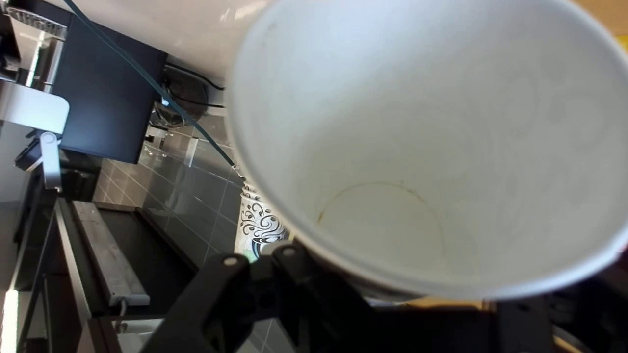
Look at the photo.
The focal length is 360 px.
Along the camera's viewing axis, pixel 13,222 is 3.398 metres out.
Straight-line distance, pixel 167,43 to pixel 48,162: 0.452 metres.
Pixel 167,43 has a depth from the camera of 0.979 metres.
